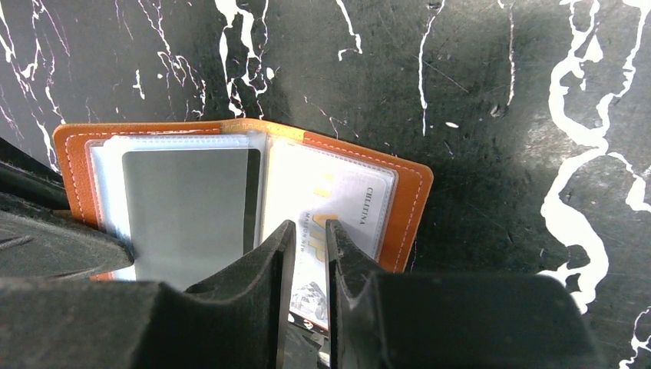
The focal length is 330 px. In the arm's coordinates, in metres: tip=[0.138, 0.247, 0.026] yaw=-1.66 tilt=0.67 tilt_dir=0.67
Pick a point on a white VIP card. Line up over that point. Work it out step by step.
White VIP card: at (324, 186)
Spot straight below the gripper: (317, 219)
Gap right in the picture ≈ 0.003 m
Gap up in the picture ≈ 0.017 m
Picture right, in the arm's axes = (cos(yaw), sin(yaw)) = (cos(-1.66), sin(-1.66)) = (-0.089, -0.996)
Picture up, in the arm's axes = (-sin(yaw), cos(yaw)) = (0.996, -0.089)
Move = gap right * picture right + gap up * picture up = 0.003 * (-0.089, -0.996) + 0.017 * (0.996, -0.089) = (0.017, -0.005) m
Goal = tip + move = (0.138, 0.247) + (0.017, -0.005) = (0.155, 0.242) m
Distance to move = sqrt(0.017^2 + (-0.005)^2) = 0.018 m
Lined up already (within 0.02 m)? 0.018 < 0.02, so yes
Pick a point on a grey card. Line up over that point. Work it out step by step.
Grey card: at (190, 187)
Spot straight below the gripper: (317, 219)
Gap right in the picture ≈ -0.044 m
Gap up in the picture ≈ 0.019 m
Picture right, in the arm's axes = (cos(yaw), sin(yaw)) = (cos(-1.66), sin(-1.66)) = (-0.089, -0.996)
Picture up, in the arm's axes = (-sin(yaw), cos(yaw)) = (0.996, -0.089)
Move = gap right * picture right + gap up * picture up = -0.044 * (-0.089, -0.996) + 0.019 * (0.996, -0.089) = (0.023, 0.042) m
Goal = tip + move = (0.138, 0.247) + (0.023, 0.042) = (0.161, 0.289) m
Distance to move = sqrt(0.023^2 + 0.042^2) = 0.048 m
Lined up already (within 0.02 m)? 0.048 >= 0.02, so no
